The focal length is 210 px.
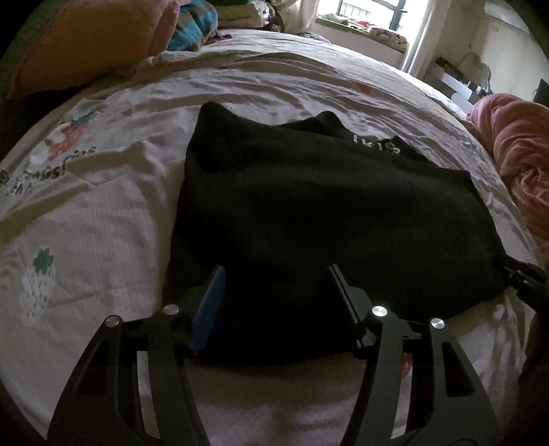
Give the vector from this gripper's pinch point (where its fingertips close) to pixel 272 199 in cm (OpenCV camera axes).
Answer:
(-0.1, -4.8, 1.9)

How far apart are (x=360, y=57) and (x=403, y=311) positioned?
4.527ft

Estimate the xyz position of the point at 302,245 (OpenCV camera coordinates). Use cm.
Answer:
(1.8, 1.7, 13.4)

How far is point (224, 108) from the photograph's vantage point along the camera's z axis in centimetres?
18.6

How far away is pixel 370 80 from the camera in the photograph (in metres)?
0.548

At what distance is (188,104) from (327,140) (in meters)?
0.193

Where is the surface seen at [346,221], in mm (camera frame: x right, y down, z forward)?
(53, 2, 149)

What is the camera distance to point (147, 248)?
0.442ft

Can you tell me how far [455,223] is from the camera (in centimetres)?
16.9

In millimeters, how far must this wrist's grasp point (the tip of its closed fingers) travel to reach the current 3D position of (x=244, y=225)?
36

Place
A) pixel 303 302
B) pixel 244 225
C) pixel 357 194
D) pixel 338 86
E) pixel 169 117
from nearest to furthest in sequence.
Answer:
pixel 303 302, pixel 244 225, pixel 357 194, pixel 169 117, pixel 338 86

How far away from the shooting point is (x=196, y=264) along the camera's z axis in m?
0.122

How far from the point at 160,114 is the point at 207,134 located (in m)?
0.112

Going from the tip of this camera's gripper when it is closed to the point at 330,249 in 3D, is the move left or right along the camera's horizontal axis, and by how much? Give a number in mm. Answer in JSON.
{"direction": "right", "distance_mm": 37}

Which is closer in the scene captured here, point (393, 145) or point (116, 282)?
point (116, 282)

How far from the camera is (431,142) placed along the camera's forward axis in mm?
324

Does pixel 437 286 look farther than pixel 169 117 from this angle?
No

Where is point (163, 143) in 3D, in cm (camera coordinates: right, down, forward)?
(-11.8, -8.0, 19.3)

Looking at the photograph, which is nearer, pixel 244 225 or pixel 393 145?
pixel 244 225

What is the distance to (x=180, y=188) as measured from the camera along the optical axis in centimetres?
17.0

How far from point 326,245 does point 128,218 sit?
0.510 ft

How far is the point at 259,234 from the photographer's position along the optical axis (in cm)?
13.2

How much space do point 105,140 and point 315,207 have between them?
0.253m

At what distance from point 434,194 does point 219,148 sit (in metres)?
0.234

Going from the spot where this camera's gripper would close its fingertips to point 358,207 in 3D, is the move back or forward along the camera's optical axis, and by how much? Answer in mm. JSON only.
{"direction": "forward", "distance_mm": 27}

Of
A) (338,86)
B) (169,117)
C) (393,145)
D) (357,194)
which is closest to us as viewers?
(357,194)

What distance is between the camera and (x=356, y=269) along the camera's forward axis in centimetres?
12.9
